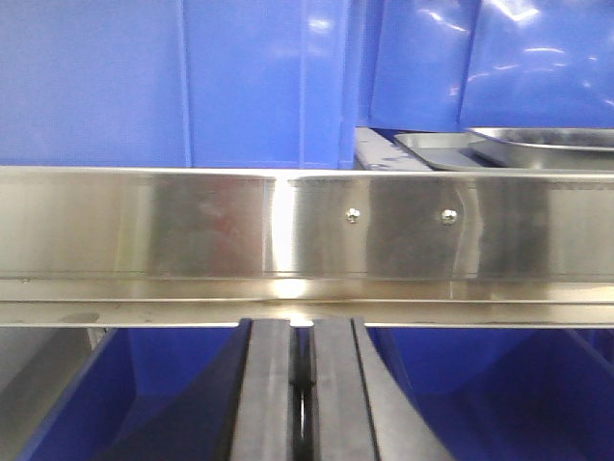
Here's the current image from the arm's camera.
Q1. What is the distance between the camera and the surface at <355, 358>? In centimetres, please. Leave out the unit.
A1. 9.7

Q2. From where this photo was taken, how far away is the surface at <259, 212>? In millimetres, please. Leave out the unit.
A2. 273

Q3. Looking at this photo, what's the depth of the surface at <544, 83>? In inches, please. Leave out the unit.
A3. 21.4

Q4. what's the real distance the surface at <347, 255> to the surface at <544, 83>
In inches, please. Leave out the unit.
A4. 15.7

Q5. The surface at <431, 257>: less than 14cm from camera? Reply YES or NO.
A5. NO

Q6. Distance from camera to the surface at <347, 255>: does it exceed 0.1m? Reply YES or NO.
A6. YES

